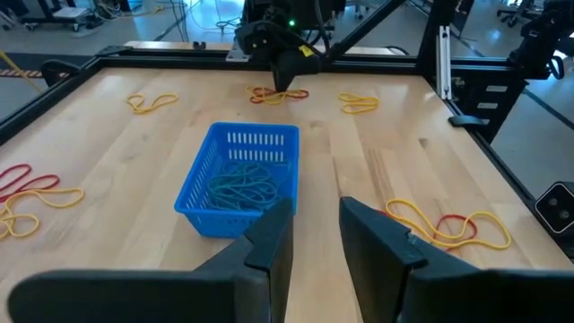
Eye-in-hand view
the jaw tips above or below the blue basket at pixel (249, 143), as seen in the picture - below
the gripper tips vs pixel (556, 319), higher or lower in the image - higher
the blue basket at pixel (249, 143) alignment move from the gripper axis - left 63 mm, down 50 mm
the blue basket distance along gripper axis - 275 mm
